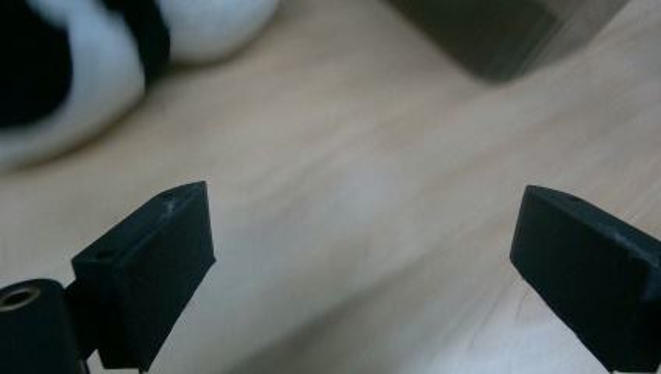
Of the toy near 84,64 and the spot at pixel 201,39, the one with the larger depth is the spot at pixel 201,39.
Of the spot at pixel 510,66 and the spot at pixel 512,156, the camera is closer to the spot at pixel 512,156.
The photo places the spot at pixel 44,237 at a depth of 157 mm.
Looking through the camera, the spot at pixel 109,88 is about 158 mm away.
From the lens, the spot at pixel 309,91 is about 215 mm away.
The spot at pixel 498,122 appears at a camera distance of 215 mm.
